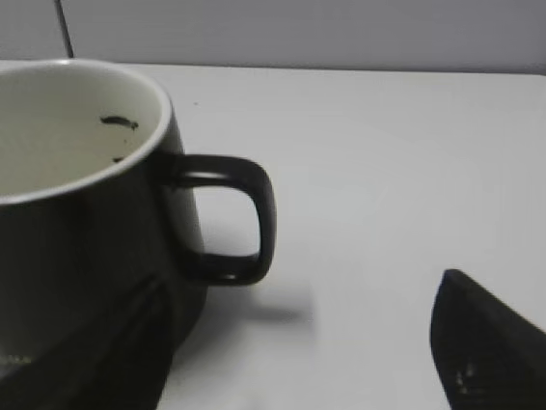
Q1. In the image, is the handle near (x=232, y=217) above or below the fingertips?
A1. above

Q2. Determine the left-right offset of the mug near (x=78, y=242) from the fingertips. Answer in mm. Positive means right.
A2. -59

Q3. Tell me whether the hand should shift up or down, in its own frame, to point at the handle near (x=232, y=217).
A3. down

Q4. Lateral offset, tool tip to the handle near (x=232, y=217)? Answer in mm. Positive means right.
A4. -34

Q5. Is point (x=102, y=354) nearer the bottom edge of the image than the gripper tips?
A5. yes

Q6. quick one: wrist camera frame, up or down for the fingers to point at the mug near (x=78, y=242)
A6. up

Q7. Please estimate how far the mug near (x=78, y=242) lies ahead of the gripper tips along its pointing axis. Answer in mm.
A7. 12

